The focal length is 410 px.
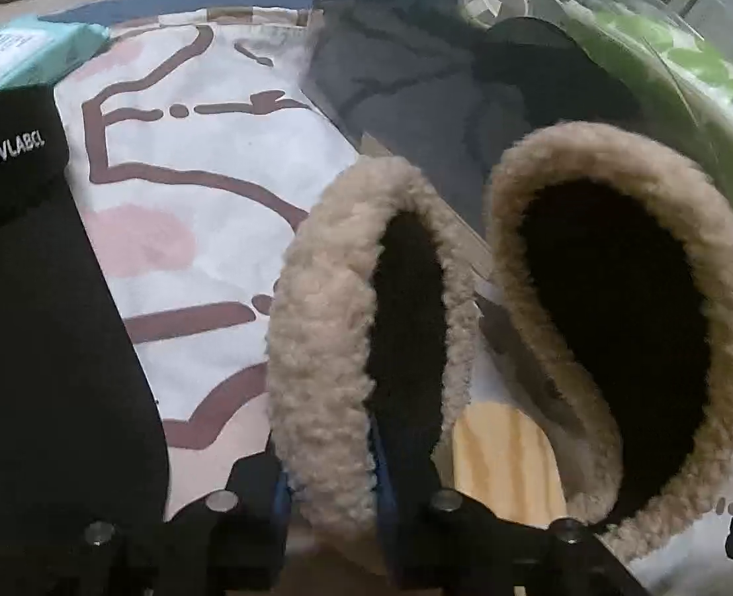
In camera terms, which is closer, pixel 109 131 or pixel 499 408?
pixel 499 408

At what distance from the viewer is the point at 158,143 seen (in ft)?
0.62

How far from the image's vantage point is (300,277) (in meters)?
0.09

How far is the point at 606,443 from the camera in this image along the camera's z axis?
126 mm

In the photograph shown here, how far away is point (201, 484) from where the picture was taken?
120 millimetres

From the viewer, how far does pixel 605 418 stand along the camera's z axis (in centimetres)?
12.8

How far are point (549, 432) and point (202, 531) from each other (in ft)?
0.61

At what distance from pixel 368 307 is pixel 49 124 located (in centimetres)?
15.5

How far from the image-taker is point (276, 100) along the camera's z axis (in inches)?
9.61

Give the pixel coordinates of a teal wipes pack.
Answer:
(10, 59)

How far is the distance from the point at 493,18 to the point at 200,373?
0.19m

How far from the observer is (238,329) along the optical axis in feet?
0.51

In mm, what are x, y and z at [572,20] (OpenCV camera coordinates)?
(83, -108, 116)

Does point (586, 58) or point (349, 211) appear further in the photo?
point (586, 58)

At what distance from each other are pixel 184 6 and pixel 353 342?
0.38 meters

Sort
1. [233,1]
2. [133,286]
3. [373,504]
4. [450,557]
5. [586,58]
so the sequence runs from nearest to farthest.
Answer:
[450,557] → [373,504] → [586,58] → [133,286] → [233,1]

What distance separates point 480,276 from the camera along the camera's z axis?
0.21m

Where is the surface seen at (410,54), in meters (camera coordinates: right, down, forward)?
(0.026, -0.128, 0.185)
